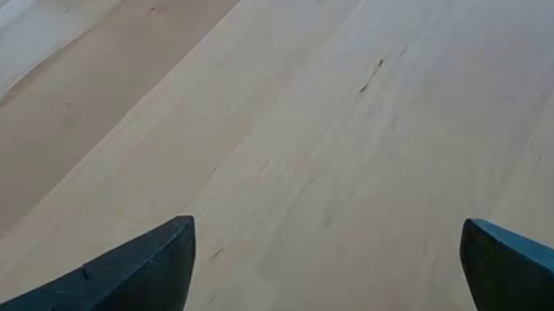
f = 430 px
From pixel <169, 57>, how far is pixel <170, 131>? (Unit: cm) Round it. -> approximately 4 cm
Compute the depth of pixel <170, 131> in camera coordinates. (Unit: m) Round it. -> approximately 0.18 m
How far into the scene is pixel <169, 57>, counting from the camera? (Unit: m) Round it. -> approximately 0.19 m
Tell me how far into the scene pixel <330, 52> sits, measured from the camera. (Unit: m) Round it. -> approximately 0.19 m
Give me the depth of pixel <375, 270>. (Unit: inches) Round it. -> approximately 6 in
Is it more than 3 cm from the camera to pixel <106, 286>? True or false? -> true
